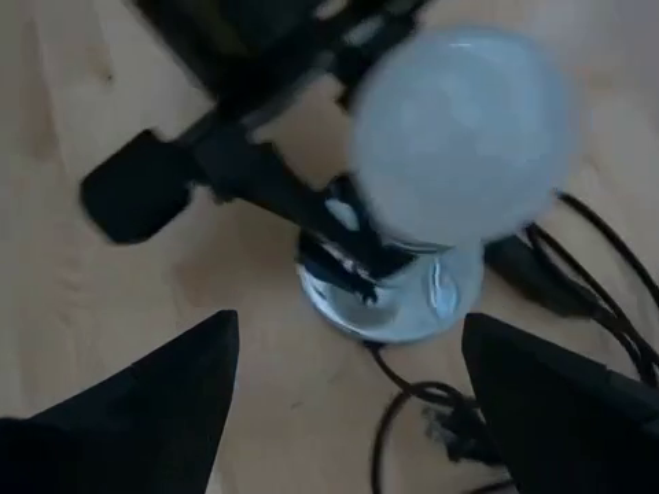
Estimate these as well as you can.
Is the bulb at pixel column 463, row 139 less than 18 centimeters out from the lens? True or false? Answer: True
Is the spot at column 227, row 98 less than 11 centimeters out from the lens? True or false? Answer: False
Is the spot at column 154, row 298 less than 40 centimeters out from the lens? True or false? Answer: True
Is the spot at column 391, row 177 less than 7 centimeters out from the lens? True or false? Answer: False
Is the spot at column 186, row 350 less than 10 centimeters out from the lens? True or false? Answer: True
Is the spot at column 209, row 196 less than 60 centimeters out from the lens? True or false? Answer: True
